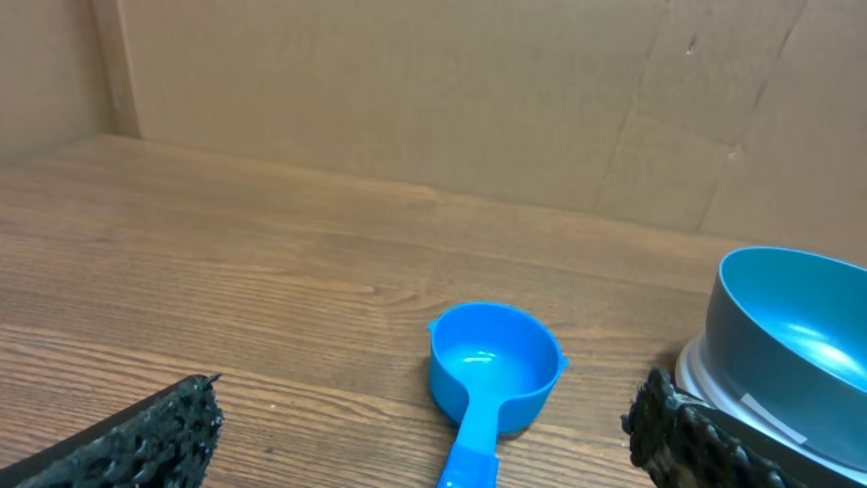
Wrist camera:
The side-to-side move that centers the gripper on the scoop near (497, 359) is 4.7cm right.
Only counting the approach direction, the scoop near (497, 359) is forward of the fingertip plane by 18.9cm.
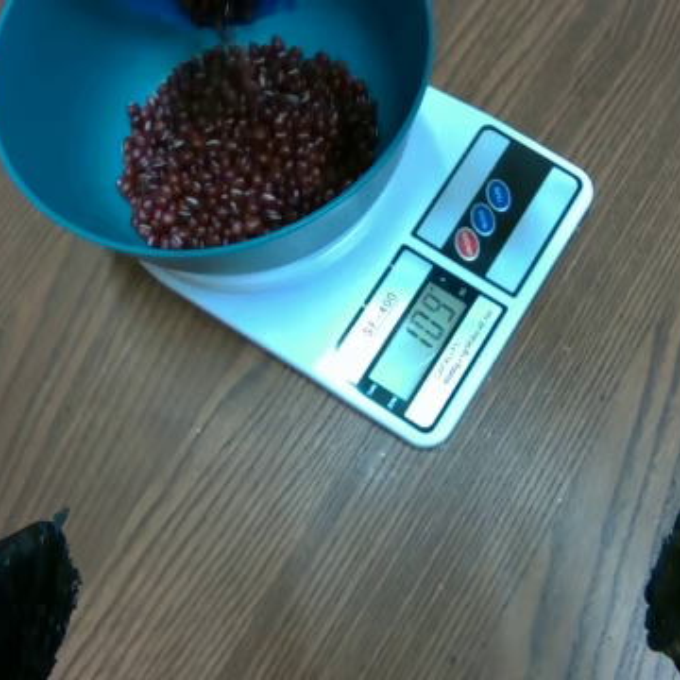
The side-to-side move that centers the gripper on the white rectangular scale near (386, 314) is 0.6cm right.
Only counting the approach direction, the round teal bowl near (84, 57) is forward of the fingertip plane by 22.2cm.
